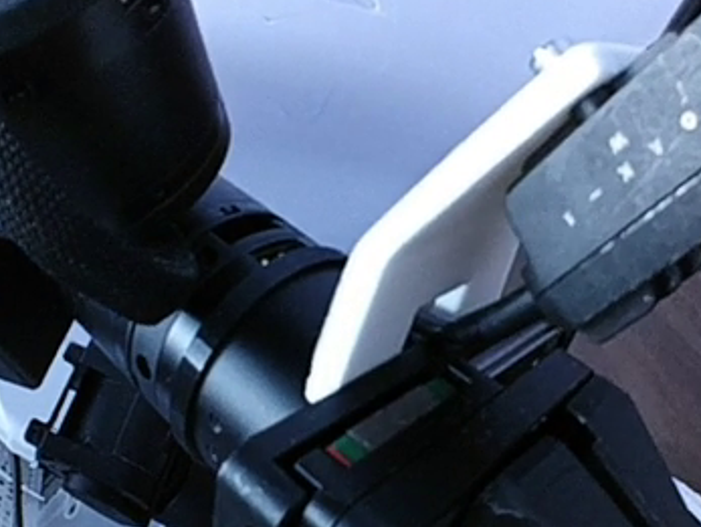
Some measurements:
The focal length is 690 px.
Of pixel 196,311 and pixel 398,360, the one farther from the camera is pixel 196,311.
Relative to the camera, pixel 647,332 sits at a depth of 30.3 cm.
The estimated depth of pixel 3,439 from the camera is 31.9 cm.
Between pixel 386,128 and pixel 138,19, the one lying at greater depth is pixel 386,128.
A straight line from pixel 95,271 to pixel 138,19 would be 5.2 cm long.
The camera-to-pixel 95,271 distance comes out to 13.5 cm.
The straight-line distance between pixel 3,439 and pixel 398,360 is 28.6 cm.
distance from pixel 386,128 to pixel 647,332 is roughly 27.7 cm
